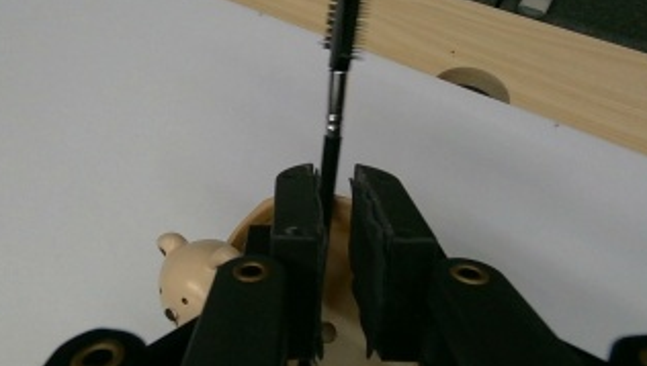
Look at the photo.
In camera coordinates, the point at (7, 131) has a depth of 265mm.
Between the point at (142, 277) and the point at (383, 5), the one closer to the camera is the point at (142, 277).
The point at (187, 78) is at a depth of 274mm.
